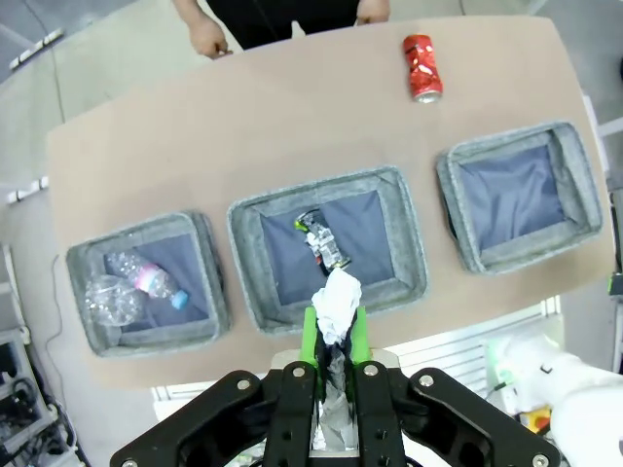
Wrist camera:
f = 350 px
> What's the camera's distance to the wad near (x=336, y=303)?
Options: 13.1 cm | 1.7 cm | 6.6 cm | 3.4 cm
13.1 cm
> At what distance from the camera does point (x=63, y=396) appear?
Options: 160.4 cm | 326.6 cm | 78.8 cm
160.4 cm
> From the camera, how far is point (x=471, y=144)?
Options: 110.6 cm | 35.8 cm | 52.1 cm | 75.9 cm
52.1 cm
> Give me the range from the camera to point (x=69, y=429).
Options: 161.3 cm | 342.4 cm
161.3 cm
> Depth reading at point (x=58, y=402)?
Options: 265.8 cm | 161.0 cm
161.0 cm
